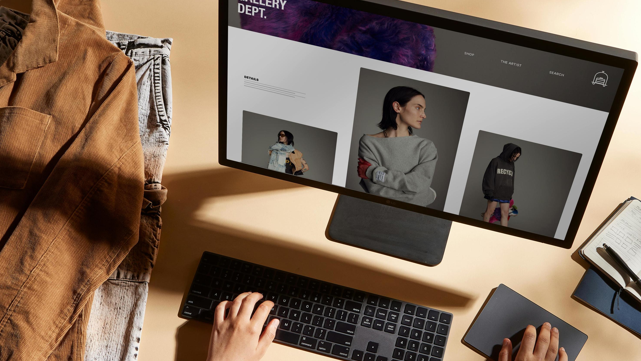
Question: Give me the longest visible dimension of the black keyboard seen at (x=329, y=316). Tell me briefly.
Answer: 416 millimetres.

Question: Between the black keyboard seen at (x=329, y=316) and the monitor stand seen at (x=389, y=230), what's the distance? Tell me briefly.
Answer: About 182 millimetres.

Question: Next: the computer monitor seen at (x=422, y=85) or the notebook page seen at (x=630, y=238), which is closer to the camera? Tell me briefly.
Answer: Should be the computer monitor.

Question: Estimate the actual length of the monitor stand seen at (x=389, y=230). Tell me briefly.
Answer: 202 millimetres or so.

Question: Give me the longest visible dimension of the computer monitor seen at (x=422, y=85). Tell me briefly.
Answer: Looks like 552 millimetres.

